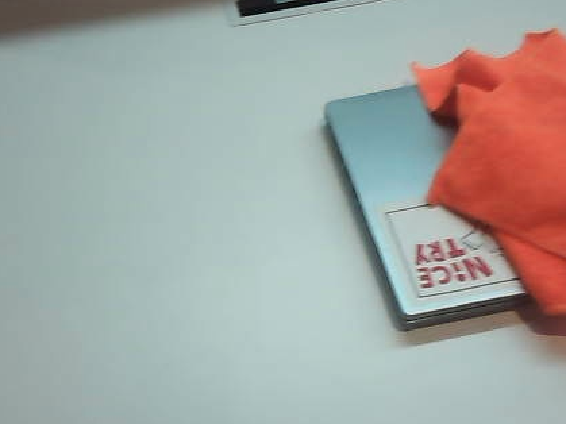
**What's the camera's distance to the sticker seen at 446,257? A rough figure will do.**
42 centimeters

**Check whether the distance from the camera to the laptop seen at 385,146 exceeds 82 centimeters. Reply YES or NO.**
NO

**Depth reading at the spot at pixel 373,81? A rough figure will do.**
59 centimeters

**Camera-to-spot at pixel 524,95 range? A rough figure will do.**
47 centimeters

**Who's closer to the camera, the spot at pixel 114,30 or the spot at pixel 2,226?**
the spot at pixel 2,226

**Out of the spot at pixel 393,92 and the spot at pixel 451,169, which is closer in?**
the spot at pixel 451,169

